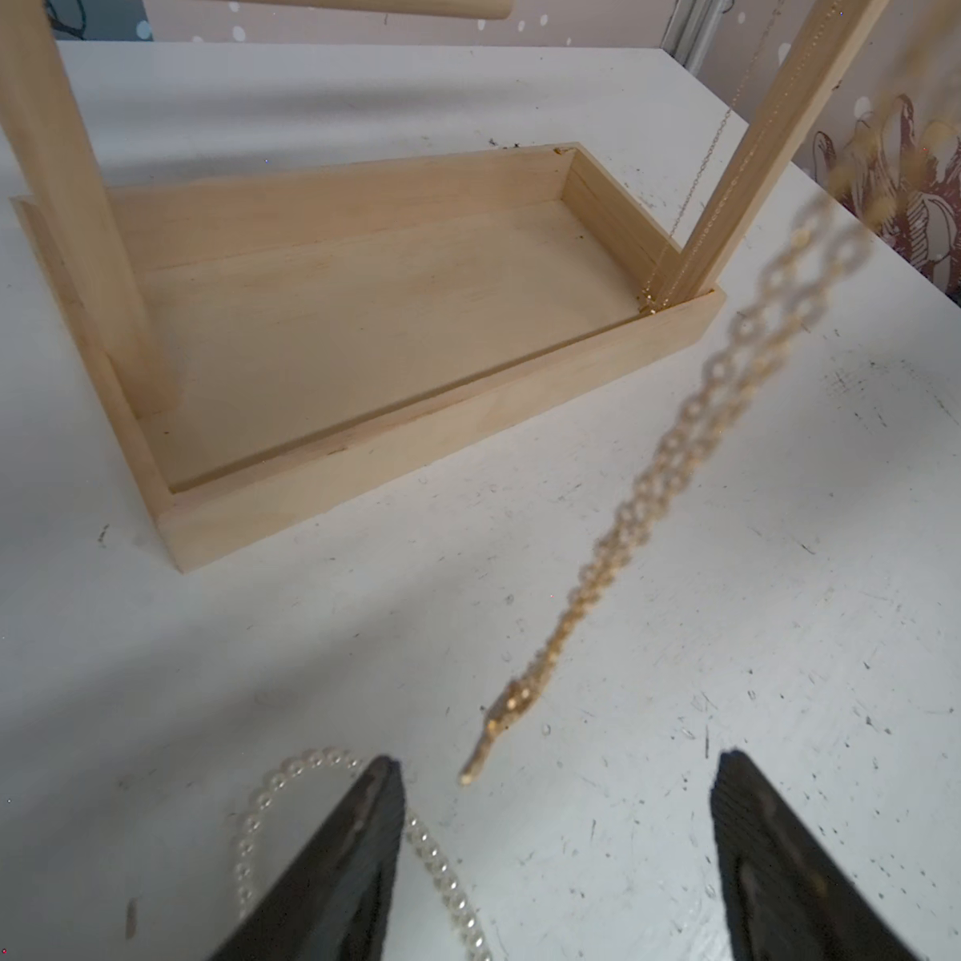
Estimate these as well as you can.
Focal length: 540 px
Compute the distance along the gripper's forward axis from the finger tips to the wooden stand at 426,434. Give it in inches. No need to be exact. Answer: Around 6 in forward.
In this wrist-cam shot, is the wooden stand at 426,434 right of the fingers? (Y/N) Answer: N
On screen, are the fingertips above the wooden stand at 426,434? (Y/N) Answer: N.
